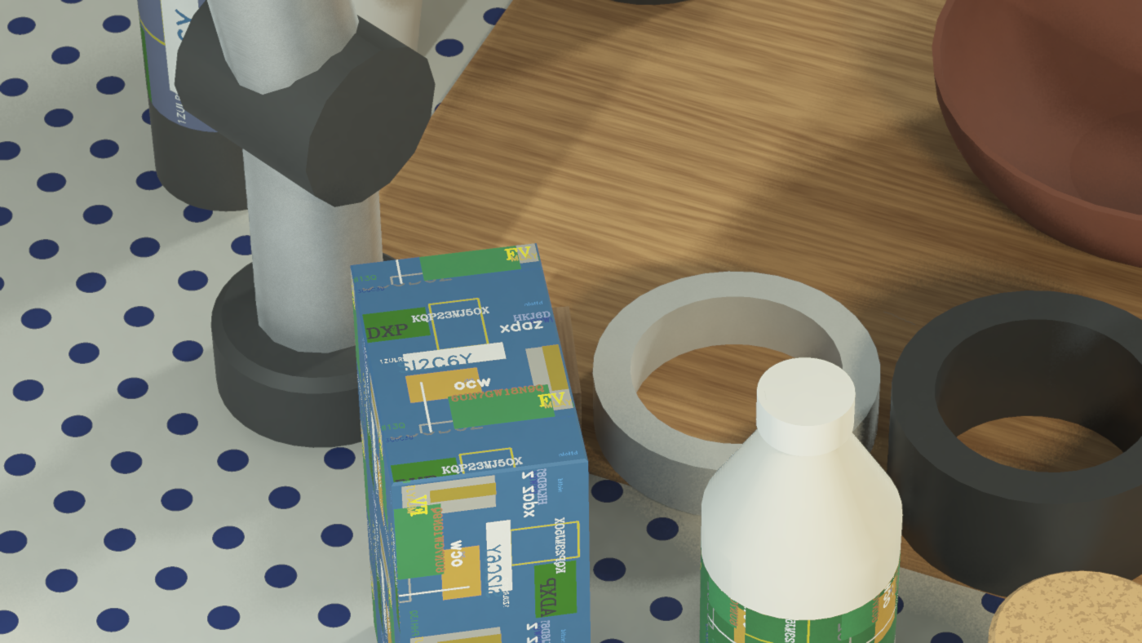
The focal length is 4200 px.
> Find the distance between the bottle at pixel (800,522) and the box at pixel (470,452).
0.11 m
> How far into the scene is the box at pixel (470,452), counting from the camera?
1.27 m
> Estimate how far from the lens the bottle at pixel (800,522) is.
1.29 m
